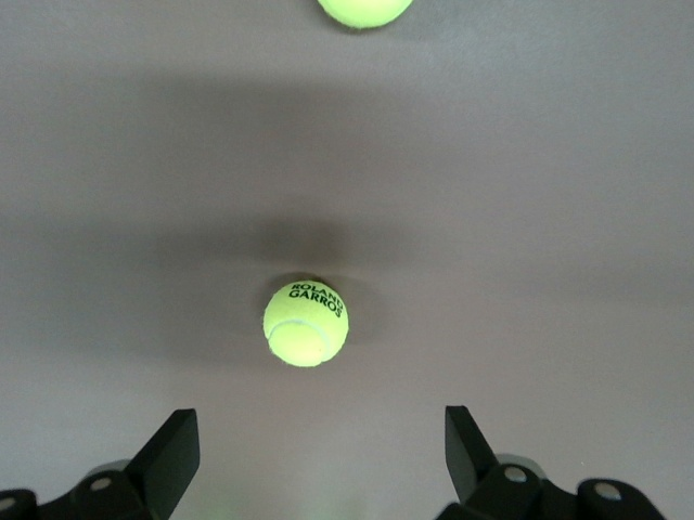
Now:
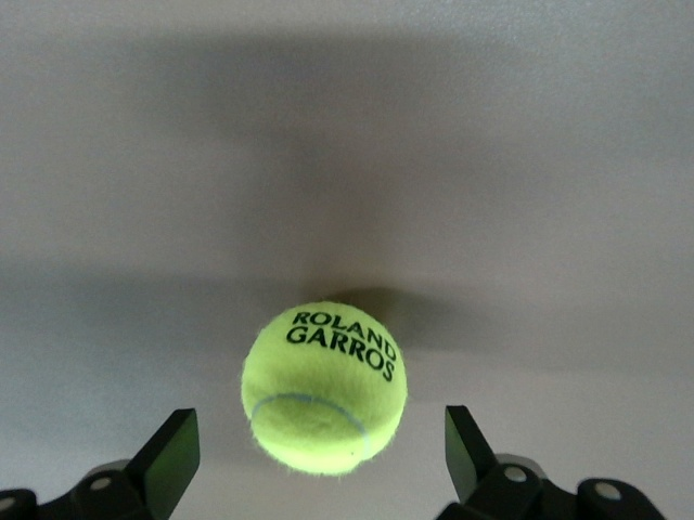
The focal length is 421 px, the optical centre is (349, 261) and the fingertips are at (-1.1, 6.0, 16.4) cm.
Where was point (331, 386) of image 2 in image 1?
[311, 317]
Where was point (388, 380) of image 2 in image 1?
[338, 317]
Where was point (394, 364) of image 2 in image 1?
[341, 310]
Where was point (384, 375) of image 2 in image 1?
[336, 313]
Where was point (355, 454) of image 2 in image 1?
[321, 351]
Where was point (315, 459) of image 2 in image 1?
[299, 355]
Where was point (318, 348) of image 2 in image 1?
[305, 299]
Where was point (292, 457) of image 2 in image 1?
[287, 354]
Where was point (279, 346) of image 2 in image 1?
[285, 298]
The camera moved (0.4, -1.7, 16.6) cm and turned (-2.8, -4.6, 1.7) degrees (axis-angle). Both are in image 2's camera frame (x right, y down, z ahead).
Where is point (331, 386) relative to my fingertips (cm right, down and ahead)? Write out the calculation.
Match in image 1: (311, 317)
Lens distortion: small
With the camera's turn undone = (311, 317) rotated by (2.8, 4.6, -1.7) degrees = (346, 297)
Disparity in y = 297 - 386 = -89 px
Pixels from centre = 297 - 261 = 36 px
Depth = (focal length · move down - pixels from centre · move ahead) / disparity = (421 · (-1.7) - 36 · 16.6) / (-89) = (-715.7 - 597.6) / (-89) = -1313.3 / (-89) = 14.8 cm
Right of the camera = (x - centre x) · depth / focal length = (331 - 349) · 14.8 / 421 = -0.6 cm
Down from the camera = (y - centre y) · depth / focal length = (386 - 261) · 14.8 / 421 = 4.4 cm
From the fingertips = (right, down, depth) - fingertips = (-0.6, 4.4, 14.8) - (-1.1, 6.0, 16.4) = (0.5, -1.6, -1.6) cm
If I closed now, would that point be between the fingertips? maybe
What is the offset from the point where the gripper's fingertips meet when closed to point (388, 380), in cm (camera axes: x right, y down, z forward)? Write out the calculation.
Match in image 1: (338, 317)
Lens distortion: small
With the camera's turn undone = (338, 317) rotated by (2.8, 4.6, -1.7) degrees = (373, 296)
Disparity in y = 296 - 380 = -84 px
Pixels from centre = 296 - 261 = 35 px
Depth = (focal length · move down - pixels from centre · move ahead) / disparity = (421 · (-1.7) - 35 · 16.6) / (-84) = (-715.7 - 581) / (-84) = -1296.7 / (-84) = 15.4 cm
Right of the camera = (x - centre x) · depth / focal length = (388 - 349) · 15.4 / 421 = 1.4 cm
Down from the camera = (y - centre y) · depth / focal length = (380 - 261) · 15.4 / 421 = 4.4 cm
From the fingertips = (right, down, depth) - fingertips = (1.4, 4.4, 15.4) - (-1.1, 6.0, 16.4) = (2.5, -1.6, -1.0) cm
If I closed now, would that point be between the fingertips? maybe
